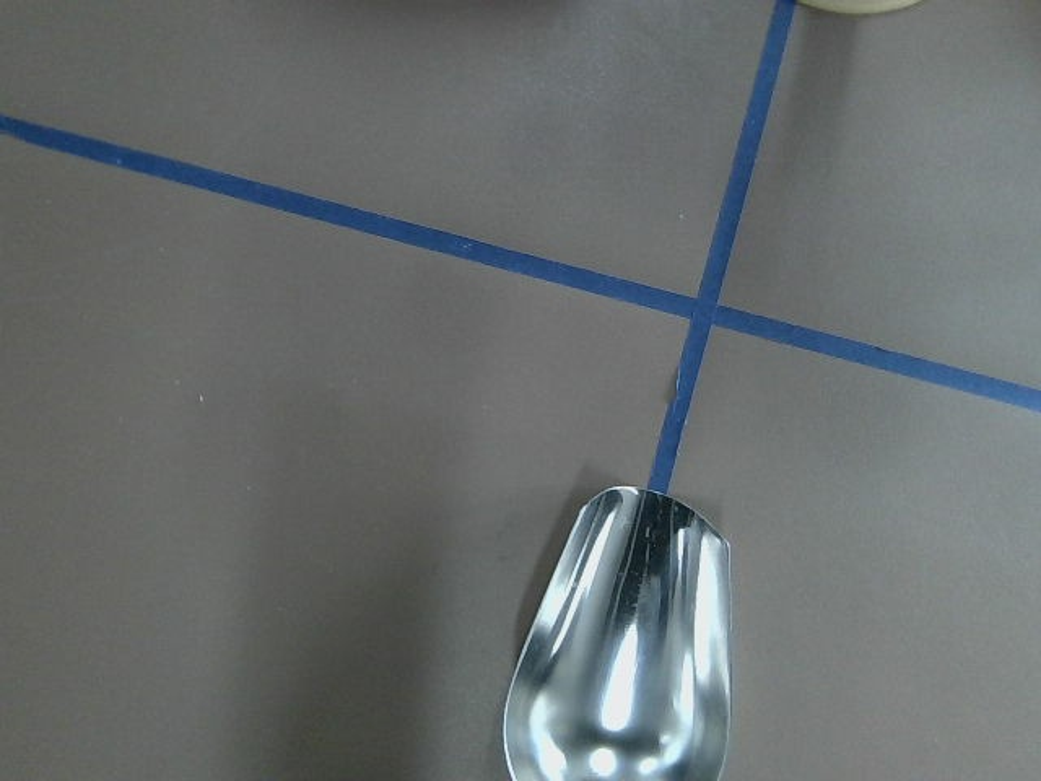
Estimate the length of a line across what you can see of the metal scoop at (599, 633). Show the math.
Real size ≈ 9.1 cm
Opposite edges: (529, 633), (729, 633)
Apparent size = 729 − 529 = 200 px
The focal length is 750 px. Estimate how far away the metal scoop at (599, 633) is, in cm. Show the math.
Distance from the camera = focal length × real size ÷ apparent size = 750 × 9.1 ÷ 200 = 34.1 cm
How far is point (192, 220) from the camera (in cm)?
35.7
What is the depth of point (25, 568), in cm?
35.1
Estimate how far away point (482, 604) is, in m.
0.356
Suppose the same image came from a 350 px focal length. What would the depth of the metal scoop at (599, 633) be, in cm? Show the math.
Distance from the camera = focal length × real size ÷ apparent size = 350 × 9.1 ÷ 200 = 15.9 cm
